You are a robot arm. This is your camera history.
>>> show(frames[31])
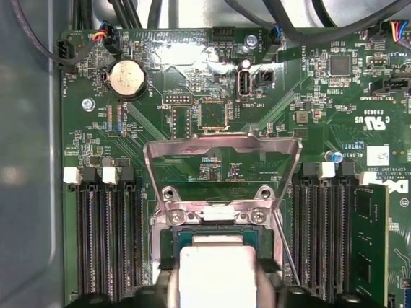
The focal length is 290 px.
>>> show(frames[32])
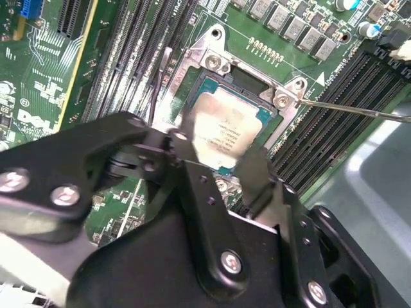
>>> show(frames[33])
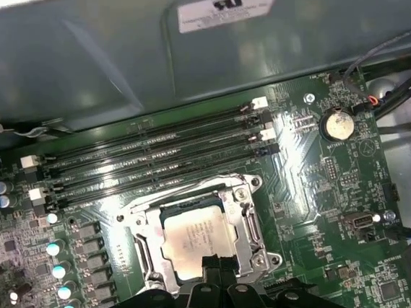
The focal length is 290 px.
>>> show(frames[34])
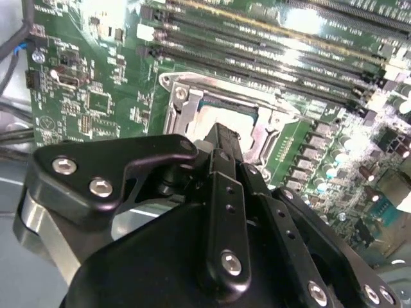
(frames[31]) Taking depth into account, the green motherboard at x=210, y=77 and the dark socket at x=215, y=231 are 89 millimetres apart.
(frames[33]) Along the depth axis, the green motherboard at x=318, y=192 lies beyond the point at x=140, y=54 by 98 millimetres.
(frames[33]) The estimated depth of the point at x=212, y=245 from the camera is 188 millimetres.
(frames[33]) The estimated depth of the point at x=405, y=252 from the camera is 188 millimetres.
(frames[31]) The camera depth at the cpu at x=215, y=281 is 147 millimetres.
